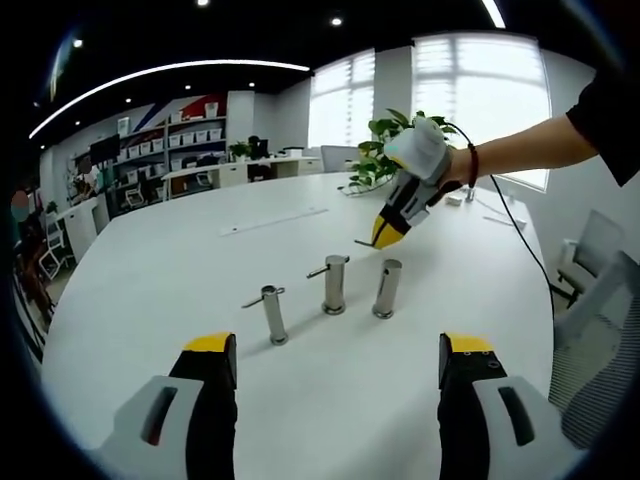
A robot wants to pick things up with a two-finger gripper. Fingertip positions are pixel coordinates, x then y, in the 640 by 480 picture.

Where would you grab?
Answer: [[293, 293], [361, 283]]

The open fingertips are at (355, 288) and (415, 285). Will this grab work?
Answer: Yes

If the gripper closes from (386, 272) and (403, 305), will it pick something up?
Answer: Yes

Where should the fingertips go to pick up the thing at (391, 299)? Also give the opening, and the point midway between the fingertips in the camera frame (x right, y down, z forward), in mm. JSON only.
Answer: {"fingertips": [[367, 287], [405, 288]], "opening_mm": 42, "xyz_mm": [57, 47, 213]}

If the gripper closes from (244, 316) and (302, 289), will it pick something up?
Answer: No

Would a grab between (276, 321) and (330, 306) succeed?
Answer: No

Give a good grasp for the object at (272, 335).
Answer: [[265, 341], [286, 300]]

